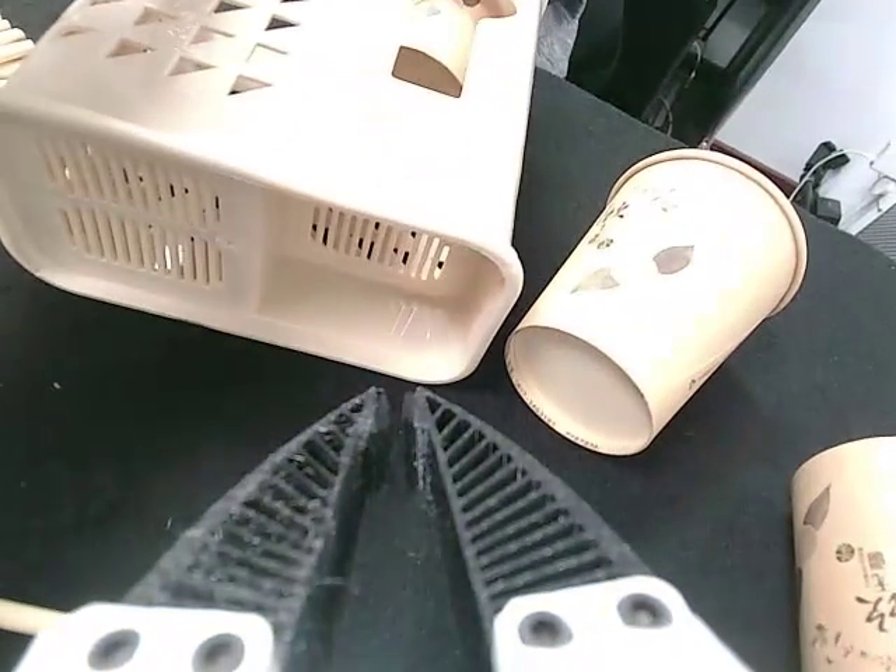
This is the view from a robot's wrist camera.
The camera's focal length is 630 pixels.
the black worktop at [125, 406] depth estimate = 187 millimeters
width of the tipped tan paper cup at [660, 321] = 60 millimeters
the tipped tan paper cup at [660, 321] tip-to-tip length = 107 millimeters
measured depth of the tipped tan paper cup at [660, 321] = 187 millimeters
